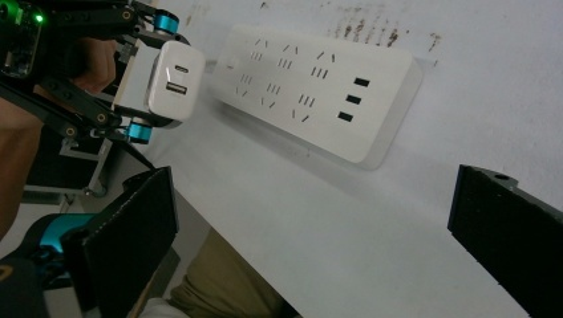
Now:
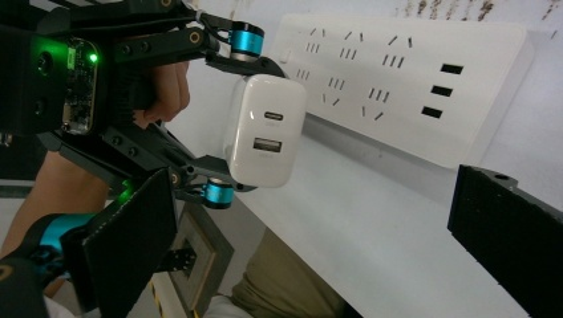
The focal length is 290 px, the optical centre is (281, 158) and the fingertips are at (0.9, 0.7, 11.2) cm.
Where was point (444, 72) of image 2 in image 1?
[356, 84]
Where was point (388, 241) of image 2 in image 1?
[311, 230]
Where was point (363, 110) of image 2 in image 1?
[293, 113]
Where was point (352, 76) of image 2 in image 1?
[287, 83]
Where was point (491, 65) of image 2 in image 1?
[388, 81]
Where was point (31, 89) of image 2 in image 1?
out of view
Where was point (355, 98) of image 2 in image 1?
[287, 102]
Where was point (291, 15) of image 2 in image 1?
[241, 26]
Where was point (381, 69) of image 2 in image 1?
[310, 79]
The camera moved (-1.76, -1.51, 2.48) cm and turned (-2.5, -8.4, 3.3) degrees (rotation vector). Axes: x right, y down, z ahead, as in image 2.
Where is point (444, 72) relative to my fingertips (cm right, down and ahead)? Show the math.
Same point in image 1: (356, 84)
Lens distortion: small
Corrected for the turn = (356, 84) rotated by (2.5, 8.4, -3.3) degrees = (400, 60)
Disparity in x = 400 − 444 = -44 px
Pixels from centre = 400 − 281 = 119 px
Depth = (focal length × move right − pixels from centre × move ahead) / disparity = (290 × (-1.76) − 119 × 2.48) / (-44) = (-510.4 − 295.12) / (-44) = -805.52 / (-44) = 18.3 cm
Right of the camera = (x − centre x) × depth / focal length = (444 − 281) × 18.3 / 290 = 10.3 cm
Down from the camera = (y − centre y) × depth / focal length = (72 − 158) × 18.3 / 290 = -5.4 cm
Offset = (right, down, depth) − fingertips = (10.3, -5.4, 18.3) − (0.9, 0.7, 11.2) = (9.4, -6.1, 7.1) cm
Between the fingers? no
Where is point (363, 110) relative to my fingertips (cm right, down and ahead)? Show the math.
Same point in image 1: (293, 113)
Lens distortion: small
Corrected for the turn = (293, 113) rotated by (2.5, 8.4, -3.3) degrees = (333, 97)
Disparity in x = 333 − 363 = -30 px
Pixels from centre = 333 − 281 = 52 px
Depth = (focal length × move right − pixels from centre × move ahead) / disparity = (290 × (-1.76) − 52 × 2.48) / (-30) = (-510.4 − 128.96) / (-30) = -639.36 / (-30) = 21.3 cm
Right of the camera = (x − centre x) × depth / focal length = (363 − 281) × 21.3 / 290 = 6.0 cm
Down from the camera = (y − centre y) × depth / focal length = (110 − 158) × 21.3 / 290 = -3.5 cm
Offset = (right, down, depth) − fingertips = (6.0, -3.5, 21.3) − (0.9, 0.7, 11.2) = (5.1, -4.2, 10.1) cm
Between the fingers? no
